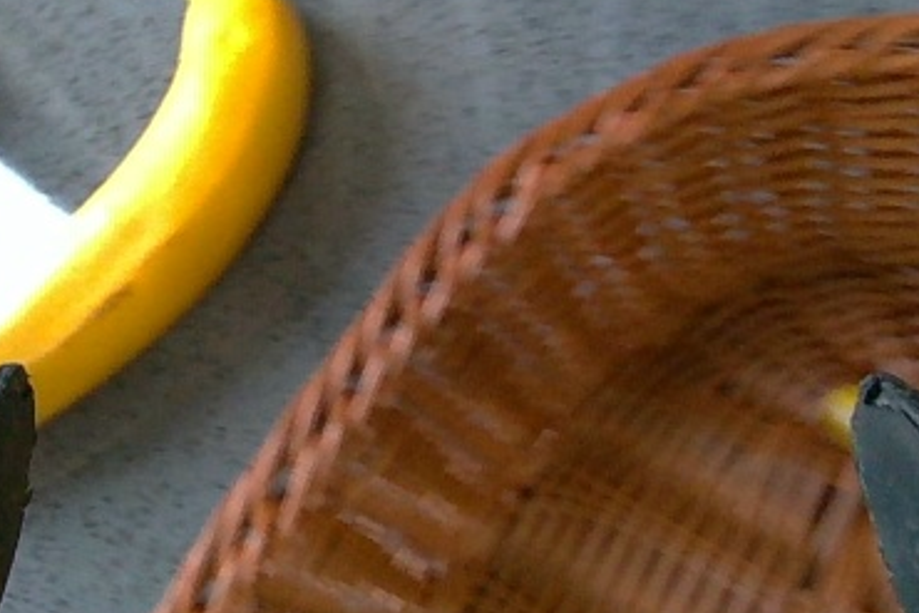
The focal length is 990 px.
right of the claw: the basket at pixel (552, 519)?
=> yep
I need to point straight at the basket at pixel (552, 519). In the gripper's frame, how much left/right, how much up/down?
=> The sideways and vertical offset from the gripper's axis to the basket at pixel (552, 519) is 35 mm right and 109 mm down.
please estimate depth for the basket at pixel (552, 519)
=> The camera is separated from the basket at pixel (552, 519) by 223 mm.
